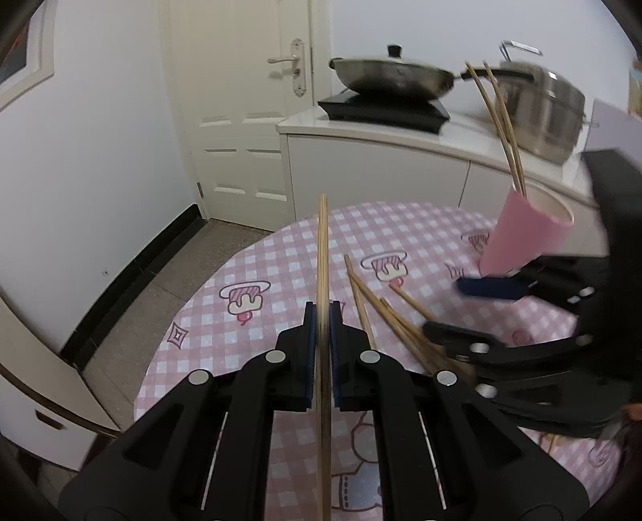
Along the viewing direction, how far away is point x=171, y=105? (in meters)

Estimated at 1.056 meters.

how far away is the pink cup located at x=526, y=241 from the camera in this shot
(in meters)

0.173 meters.

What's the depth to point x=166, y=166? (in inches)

Close to 47.8 inches.

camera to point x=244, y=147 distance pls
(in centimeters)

About 112.3 centimeters from the camera.

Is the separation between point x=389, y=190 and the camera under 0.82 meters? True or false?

true

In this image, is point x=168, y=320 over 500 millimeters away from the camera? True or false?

true

